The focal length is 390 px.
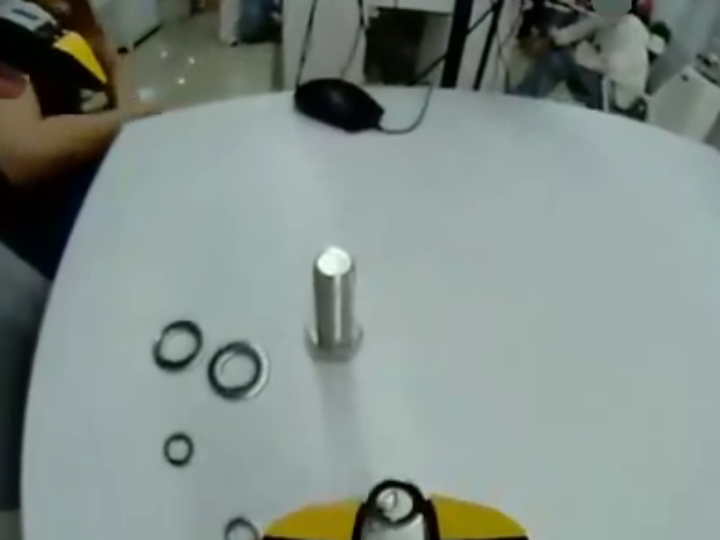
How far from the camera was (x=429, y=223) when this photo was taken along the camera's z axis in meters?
0.301

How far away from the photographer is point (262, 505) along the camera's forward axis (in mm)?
161

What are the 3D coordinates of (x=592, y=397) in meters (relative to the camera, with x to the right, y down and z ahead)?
(0.148, 0.076, 0.207)

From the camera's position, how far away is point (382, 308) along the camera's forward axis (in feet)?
0.803

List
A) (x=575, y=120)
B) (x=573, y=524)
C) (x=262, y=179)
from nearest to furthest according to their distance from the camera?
(x=573, y=524) < (x=262, y=179) < (x=575, y=120)

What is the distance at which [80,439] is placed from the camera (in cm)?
17.2

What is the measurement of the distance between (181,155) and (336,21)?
1811mm

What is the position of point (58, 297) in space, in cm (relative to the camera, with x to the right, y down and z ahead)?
(-23.8, 1.1, 24.0)

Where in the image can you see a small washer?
(396,487)

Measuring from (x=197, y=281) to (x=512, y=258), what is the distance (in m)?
0.230

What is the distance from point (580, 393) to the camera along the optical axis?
0.684ft

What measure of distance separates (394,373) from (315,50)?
2.118m

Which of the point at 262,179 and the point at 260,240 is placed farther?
the point at 262,179

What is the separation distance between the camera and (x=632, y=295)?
0.881ft

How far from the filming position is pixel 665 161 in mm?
478

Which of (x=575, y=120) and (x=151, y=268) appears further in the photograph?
(x=575, y=120)

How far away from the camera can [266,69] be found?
2.767 meters

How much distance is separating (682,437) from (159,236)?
0.421 metres
